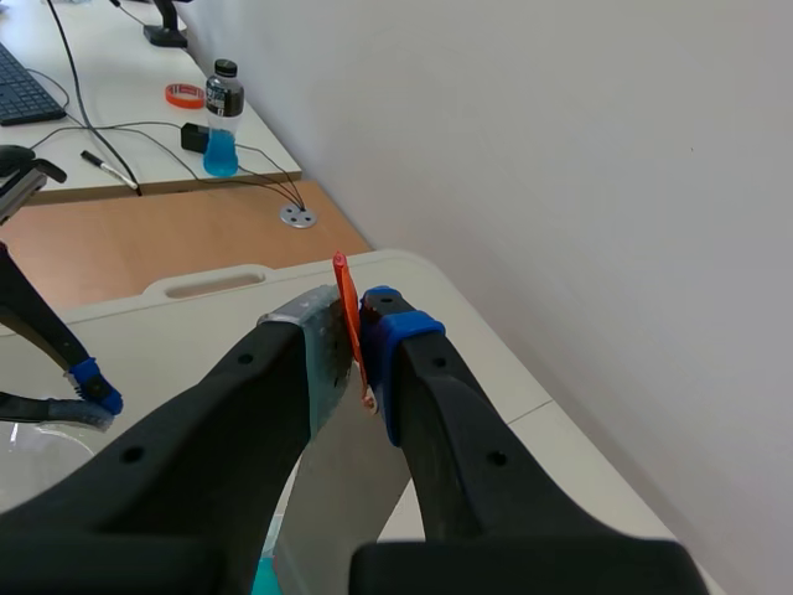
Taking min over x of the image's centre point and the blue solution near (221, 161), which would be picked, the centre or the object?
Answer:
the object
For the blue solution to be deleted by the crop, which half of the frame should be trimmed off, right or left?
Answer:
left
